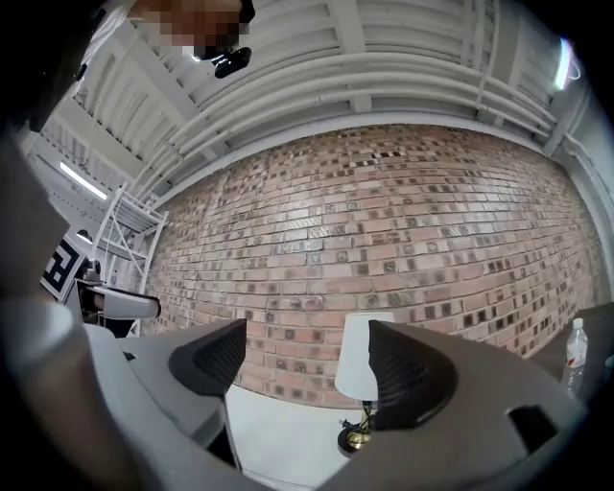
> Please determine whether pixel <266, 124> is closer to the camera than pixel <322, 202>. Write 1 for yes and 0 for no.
0
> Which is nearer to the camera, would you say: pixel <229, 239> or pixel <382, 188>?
pixel <382, 188>
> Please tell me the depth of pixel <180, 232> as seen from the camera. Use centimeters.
100.1
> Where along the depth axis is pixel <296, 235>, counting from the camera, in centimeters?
66.4
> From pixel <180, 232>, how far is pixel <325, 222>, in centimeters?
123.6
